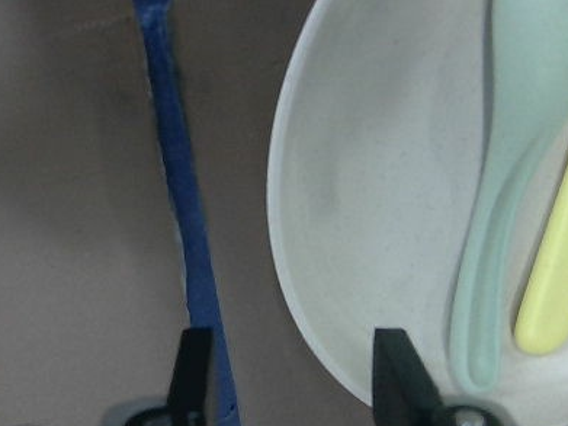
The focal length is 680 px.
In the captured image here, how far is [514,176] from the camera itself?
0.753ft

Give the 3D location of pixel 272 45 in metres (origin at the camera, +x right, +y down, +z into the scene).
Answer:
(-0.003, -0.047, 0.191)

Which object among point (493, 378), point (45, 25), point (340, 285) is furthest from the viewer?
point (340, 285)

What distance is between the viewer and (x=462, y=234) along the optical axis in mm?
238

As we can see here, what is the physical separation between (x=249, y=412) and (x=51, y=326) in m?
0.076

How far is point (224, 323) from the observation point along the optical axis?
221mm

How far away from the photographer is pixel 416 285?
0.240m

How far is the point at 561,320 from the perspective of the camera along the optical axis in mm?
244

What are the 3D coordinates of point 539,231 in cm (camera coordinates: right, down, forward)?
(9.0, 0.7, 24.6)

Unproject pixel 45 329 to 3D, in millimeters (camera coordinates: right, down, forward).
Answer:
(-72, 35, 203)

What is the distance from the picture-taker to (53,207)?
0.189m

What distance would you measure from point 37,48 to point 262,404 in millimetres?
140

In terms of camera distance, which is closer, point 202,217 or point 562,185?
point 202,217

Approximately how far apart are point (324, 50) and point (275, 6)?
0.064ft

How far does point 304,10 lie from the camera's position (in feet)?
0.624

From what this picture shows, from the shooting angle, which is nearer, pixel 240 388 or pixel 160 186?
pixel 160 186

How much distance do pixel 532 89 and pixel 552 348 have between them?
0.325ft

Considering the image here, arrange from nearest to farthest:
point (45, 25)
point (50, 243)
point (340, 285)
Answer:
point (45, 25)
point (50, 243)
point (340, 285)

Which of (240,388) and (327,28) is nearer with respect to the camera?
(327,28)

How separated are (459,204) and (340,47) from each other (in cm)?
7.1

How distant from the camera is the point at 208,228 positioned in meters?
0.206

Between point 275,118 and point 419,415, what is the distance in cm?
10.5

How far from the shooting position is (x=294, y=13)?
0.190 meters
